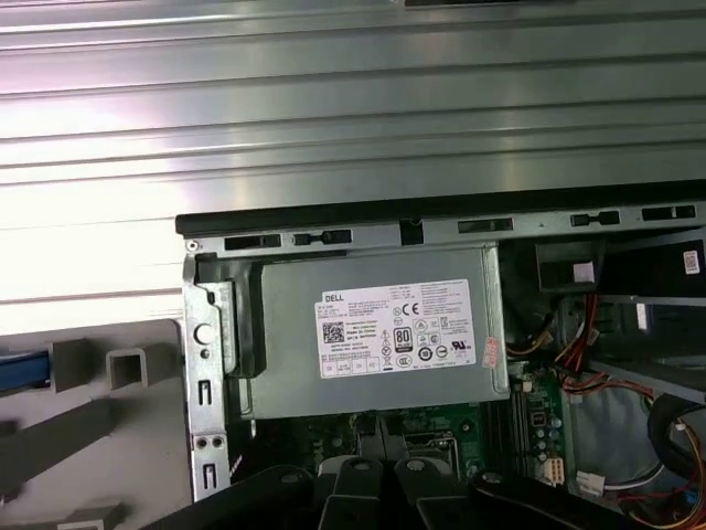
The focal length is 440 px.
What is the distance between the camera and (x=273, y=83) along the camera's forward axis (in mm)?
382

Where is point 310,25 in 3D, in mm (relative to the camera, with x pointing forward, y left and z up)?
(385, 38, 217)

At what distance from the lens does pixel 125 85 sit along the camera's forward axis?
381mm

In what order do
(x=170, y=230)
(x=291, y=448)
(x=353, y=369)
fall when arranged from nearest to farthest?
(x=353, y=369) → (x=291, y=448) → (x=170, y=230)

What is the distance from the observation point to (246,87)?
0.38m

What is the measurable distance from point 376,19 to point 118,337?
35.5cm

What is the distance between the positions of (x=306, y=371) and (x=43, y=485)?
29.9cm

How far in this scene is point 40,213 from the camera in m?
0.38

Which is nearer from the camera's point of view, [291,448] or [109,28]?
[291,448]

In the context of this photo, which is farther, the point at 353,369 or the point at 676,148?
the point at 676,148

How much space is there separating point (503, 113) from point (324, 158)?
0.534ft

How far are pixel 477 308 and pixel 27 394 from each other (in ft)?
1.21

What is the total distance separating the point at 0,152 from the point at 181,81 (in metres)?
0.17

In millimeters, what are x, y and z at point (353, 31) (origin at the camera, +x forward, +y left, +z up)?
(385, -1, 212)

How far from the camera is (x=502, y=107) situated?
0.38 m

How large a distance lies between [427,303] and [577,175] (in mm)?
251

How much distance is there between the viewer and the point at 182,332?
1.216 ft

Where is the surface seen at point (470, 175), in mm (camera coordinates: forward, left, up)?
(380, -102, 83)

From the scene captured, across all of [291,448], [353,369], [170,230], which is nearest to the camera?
[353,369]

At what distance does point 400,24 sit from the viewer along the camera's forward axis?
386mm

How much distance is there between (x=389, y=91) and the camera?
1.256 feet

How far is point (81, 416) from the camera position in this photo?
325 millimetres
